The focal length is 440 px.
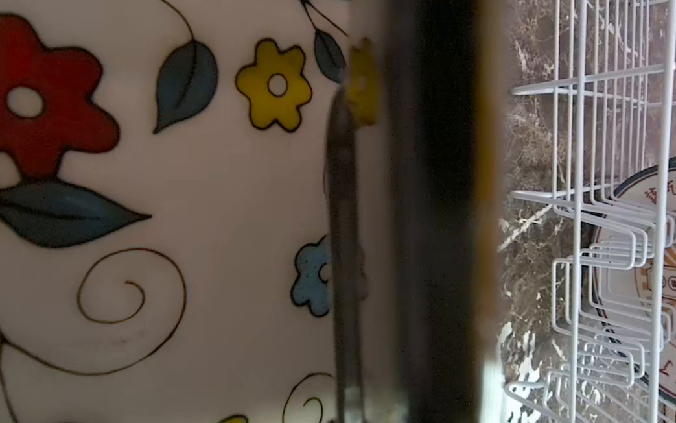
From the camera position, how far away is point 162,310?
0.512 ft

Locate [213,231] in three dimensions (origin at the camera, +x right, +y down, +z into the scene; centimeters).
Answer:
(-4.5, 0.6, 16.6)

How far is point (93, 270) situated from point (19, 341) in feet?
0.079

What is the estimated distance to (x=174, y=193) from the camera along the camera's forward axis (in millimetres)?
156

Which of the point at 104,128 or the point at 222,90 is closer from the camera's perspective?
the point at 104,128

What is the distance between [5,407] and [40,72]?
0.086m

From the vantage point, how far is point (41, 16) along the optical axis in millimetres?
126

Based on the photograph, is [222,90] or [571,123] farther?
[571,123]

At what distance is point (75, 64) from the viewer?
13.3 centimetres

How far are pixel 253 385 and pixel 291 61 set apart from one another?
122 millimetres

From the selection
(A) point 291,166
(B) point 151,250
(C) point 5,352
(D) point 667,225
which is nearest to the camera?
(C) point 5,352

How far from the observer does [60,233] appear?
0.135 m

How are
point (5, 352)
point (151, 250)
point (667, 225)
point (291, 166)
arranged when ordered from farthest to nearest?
point (667, 225), point (291, 166), point (151, 250), point (5, 352)

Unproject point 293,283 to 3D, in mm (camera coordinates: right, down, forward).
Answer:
(-18, 28, 190)

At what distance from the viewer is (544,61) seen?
13.99 inches

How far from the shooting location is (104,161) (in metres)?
0.141

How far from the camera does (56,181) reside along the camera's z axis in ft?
0.436

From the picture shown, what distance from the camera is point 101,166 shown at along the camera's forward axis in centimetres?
14.1

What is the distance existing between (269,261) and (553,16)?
33.3 centimetres

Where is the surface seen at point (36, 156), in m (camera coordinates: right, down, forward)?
(-0.083, -0.015, 0.129)

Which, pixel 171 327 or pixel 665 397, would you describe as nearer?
pixel 171 327

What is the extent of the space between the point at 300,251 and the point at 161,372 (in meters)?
0.066

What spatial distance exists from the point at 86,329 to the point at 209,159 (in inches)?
2.45
